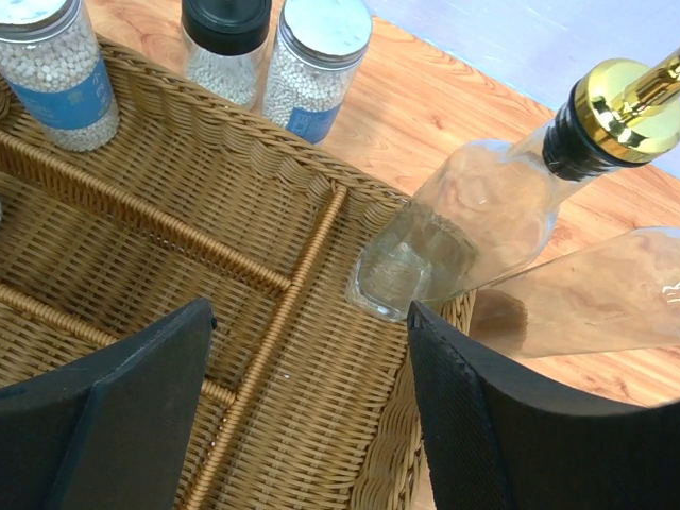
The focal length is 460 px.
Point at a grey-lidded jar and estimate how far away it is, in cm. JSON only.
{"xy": [34, 34], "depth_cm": 22.9}
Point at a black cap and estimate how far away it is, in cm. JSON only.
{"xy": [225, 23], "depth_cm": 30.9}
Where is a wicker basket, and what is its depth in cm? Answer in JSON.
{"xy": [209, 209], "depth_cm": 37.5}
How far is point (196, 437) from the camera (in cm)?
32.6
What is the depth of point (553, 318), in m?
0.29
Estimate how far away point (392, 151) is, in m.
0.44
